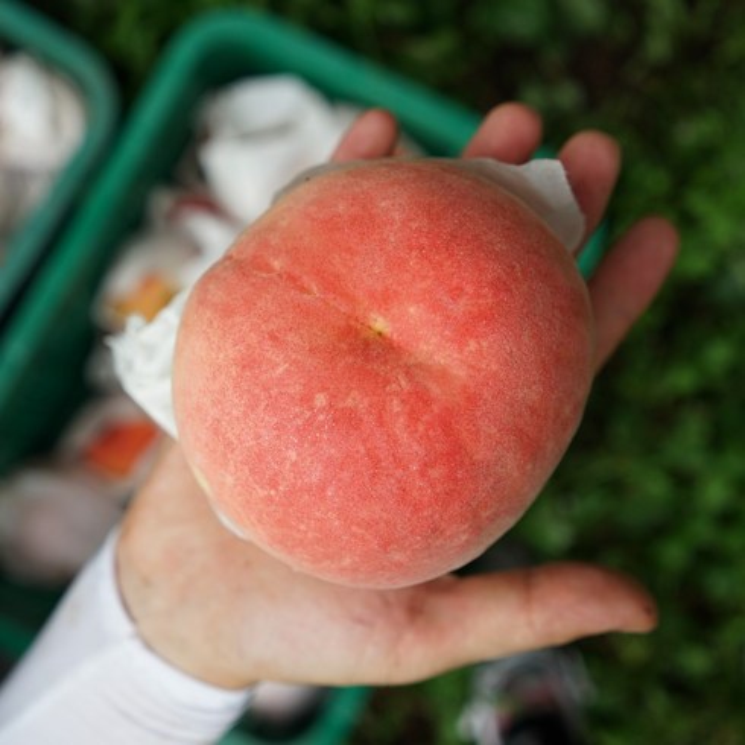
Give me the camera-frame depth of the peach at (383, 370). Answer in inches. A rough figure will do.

Its depth is about 12 in.

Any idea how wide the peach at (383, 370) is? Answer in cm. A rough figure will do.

9 cm or so.

